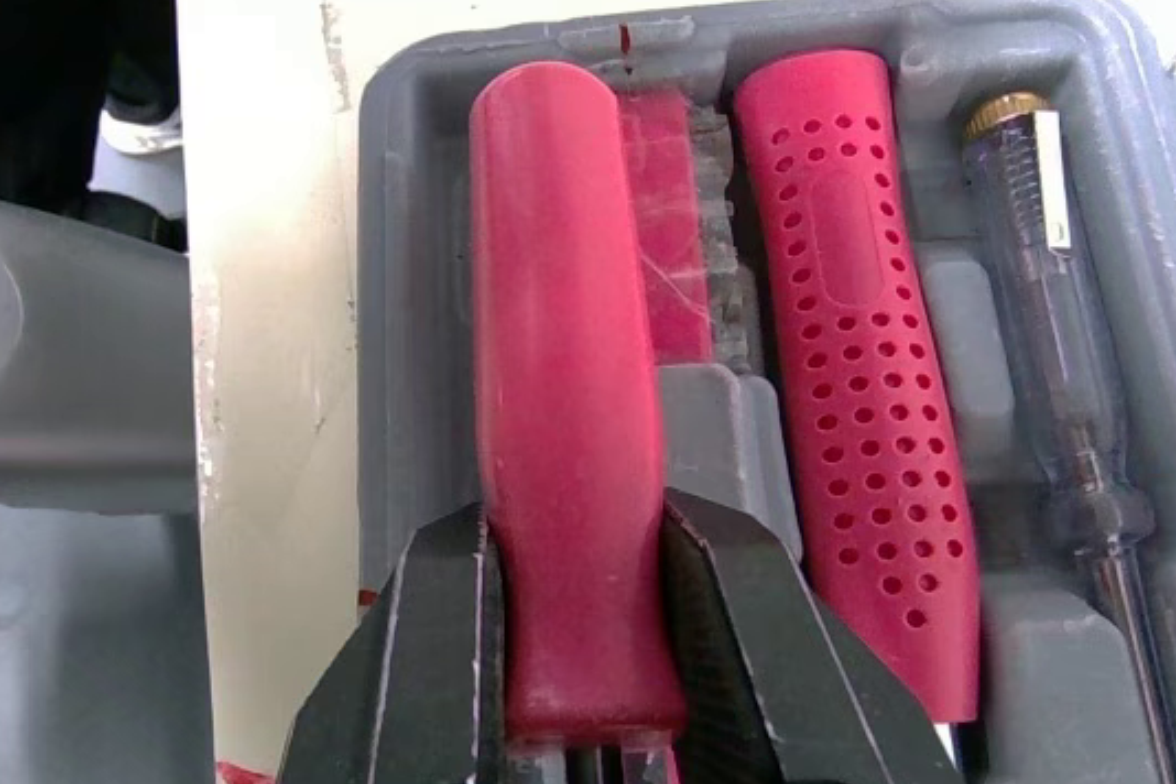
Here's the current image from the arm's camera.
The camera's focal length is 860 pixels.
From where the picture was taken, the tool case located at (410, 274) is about 13.3 centimeters away.
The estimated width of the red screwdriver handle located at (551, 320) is 2.0 centimeters.
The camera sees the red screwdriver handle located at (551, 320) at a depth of 9.5 centimeters.
